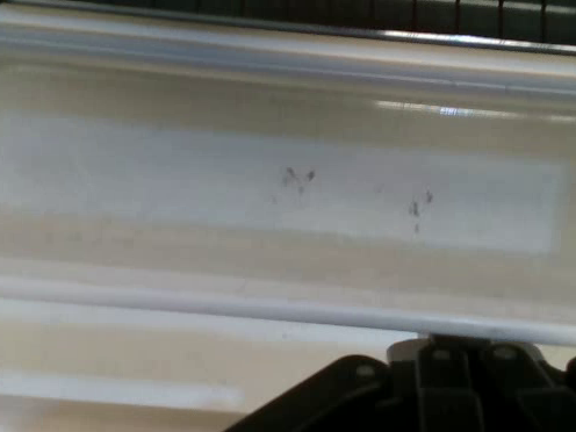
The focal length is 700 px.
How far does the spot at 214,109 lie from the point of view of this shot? 420 mm
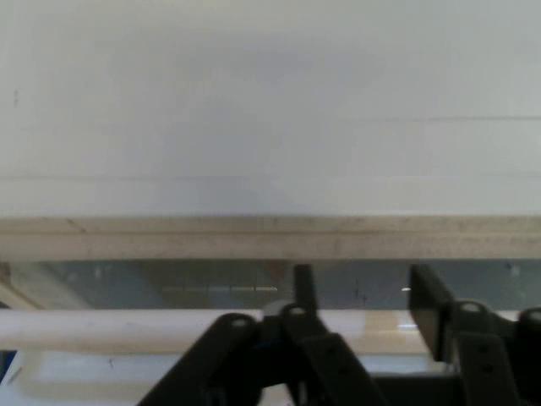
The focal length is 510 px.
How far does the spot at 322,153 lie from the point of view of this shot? 259 mm
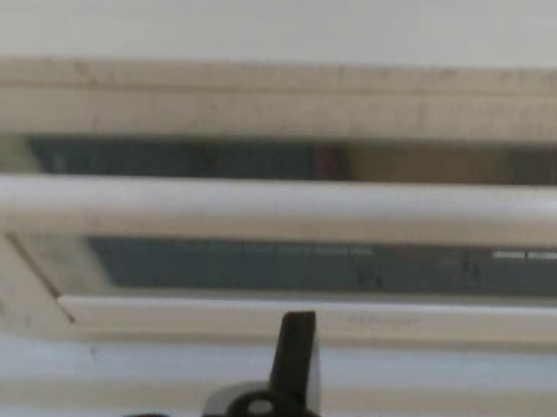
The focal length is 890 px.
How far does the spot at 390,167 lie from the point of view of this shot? 384 mm
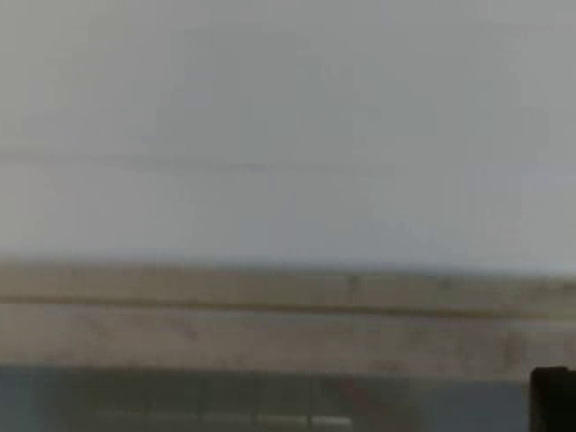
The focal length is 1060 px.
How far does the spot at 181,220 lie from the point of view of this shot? 200 mm
